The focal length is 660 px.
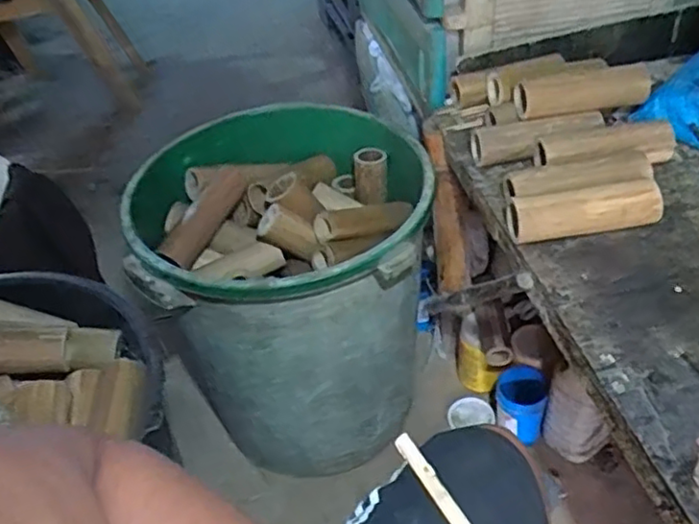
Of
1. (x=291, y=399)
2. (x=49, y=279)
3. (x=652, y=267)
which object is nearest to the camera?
(x=652, y=267)

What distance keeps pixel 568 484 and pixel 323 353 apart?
54.2 centimetres

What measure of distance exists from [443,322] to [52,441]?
1.03 metres

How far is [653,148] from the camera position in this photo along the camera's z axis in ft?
2.80

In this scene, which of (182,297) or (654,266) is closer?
(654,266)

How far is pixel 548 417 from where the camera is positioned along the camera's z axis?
3.669 feet

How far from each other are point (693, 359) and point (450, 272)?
0.58 metres

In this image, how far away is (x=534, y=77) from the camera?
920 mm

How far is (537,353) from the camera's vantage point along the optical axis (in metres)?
1.21

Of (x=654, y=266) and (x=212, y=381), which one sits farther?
(x=212, y=381)

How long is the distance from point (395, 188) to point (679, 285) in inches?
26.38

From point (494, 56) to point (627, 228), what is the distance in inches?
15.65

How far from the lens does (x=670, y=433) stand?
597 millimetres

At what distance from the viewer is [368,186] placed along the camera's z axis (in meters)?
1.11

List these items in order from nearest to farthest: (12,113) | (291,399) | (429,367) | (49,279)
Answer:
1. (49,279)
2. (291,399)
3. (429,367)
4. (12,113)

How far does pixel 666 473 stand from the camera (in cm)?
56.9

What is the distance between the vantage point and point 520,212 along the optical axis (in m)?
0.77

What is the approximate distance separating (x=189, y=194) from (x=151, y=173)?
2.76 inches

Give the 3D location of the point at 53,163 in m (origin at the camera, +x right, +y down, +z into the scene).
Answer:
(-0.862, -0.287, 1.964)

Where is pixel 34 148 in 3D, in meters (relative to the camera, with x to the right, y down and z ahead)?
(-0.928, -0.336, 1.988)

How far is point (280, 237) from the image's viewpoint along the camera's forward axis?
98.8cm

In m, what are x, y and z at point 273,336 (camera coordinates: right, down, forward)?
(-0.102, 0.100, 0.894)
